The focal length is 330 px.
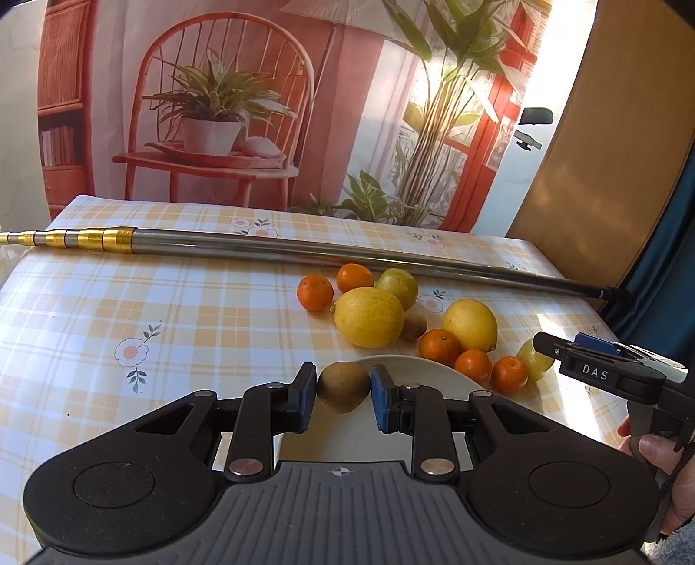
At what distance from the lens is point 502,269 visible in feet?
1.439

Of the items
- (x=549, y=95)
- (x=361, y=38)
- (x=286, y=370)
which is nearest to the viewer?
(x=286, y=370)

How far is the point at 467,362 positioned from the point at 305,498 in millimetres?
260

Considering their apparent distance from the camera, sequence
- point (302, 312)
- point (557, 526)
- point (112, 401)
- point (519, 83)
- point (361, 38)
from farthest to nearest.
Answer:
point (519, 83) > point (361, 38) > point (302, 312) > point (112, 401) > point (557, 526)

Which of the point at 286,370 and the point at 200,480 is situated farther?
the point at 286,370

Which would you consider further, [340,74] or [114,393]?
[340,74]

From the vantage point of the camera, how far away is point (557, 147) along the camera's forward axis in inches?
21.62

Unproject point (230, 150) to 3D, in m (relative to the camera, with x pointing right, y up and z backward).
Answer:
(-0.251, 0.324, -0.653)

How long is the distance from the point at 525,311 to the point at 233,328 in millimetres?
386

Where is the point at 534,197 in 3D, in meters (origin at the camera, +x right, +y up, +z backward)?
(0.446, 0.223, -0.633)

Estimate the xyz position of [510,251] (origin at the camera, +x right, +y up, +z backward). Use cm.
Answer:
(33.2, 8.4, -57.7)

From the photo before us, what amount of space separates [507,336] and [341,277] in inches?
8.64

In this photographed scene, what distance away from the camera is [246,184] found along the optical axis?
0.714 meters

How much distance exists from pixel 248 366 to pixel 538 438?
228 millimetres

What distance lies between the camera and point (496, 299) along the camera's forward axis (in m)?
0.420

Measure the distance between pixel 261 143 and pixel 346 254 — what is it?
44.9 centimetres

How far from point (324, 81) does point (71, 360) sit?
660 mm

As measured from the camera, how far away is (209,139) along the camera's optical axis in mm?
627

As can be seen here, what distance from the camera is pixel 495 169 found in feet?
2.432

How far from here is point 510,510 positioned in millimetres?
43

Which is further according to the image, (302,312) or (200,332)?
(302,312)

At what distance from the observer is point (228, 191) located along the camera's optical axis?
2.348 feet

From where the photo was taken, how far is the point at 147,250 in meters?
0.313
